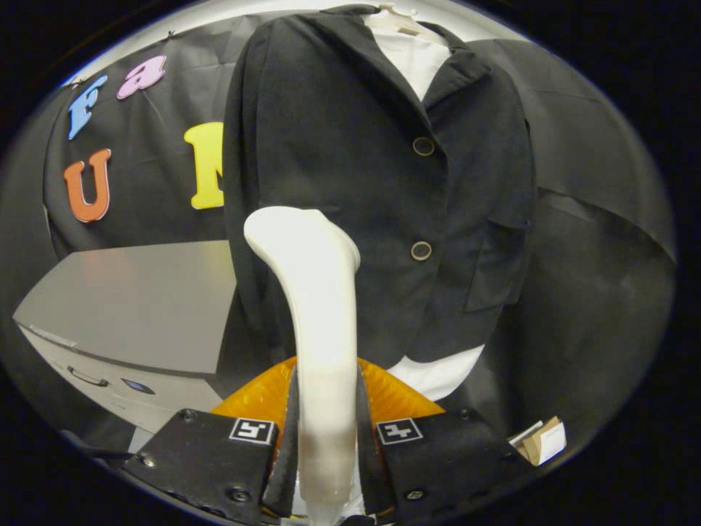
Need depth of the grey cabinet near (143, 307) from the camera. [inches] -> 8.1 inches.
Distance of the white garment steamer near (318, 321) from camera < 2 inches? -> No.
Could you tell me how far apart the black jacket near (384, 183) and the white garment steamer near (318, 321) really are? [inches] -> 6.4 inches.
